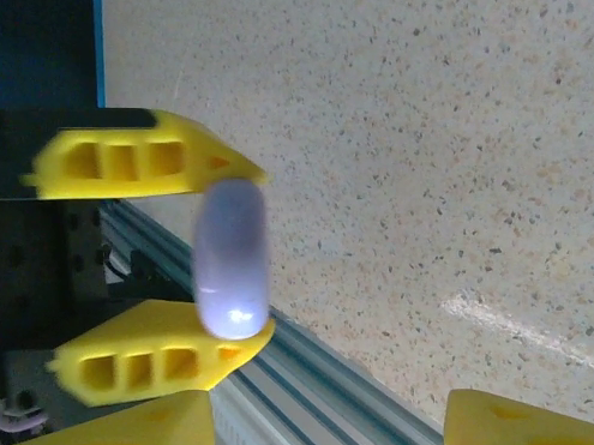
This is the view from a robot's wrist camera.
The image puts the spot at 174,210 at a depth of 50.1 centimeters.
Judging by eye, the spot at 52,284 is 17.0 centimeters from the camera.
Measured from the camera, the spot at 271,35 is 32.6 centimeters away.
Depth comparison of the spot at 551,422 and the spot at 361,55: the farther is the spot at 361,55.
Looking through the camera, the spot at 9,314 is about 14.9 centimeters away.
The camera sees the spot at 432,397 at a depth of 23.5 centimeters.
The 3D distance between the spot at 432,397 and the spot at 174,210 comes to 34.7 centimeters.
